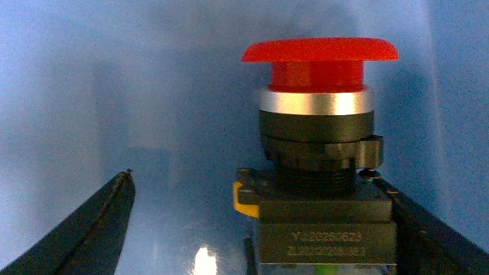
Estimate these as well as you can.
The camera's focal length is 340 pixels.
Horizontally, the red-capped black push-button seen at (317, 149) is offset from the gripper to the right.
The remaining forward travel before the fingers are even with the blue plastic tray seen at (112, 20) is 39 millimetres.
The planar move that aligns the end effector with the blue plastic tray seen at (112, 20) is 44 millimetres to the left and 35 millimetres up.
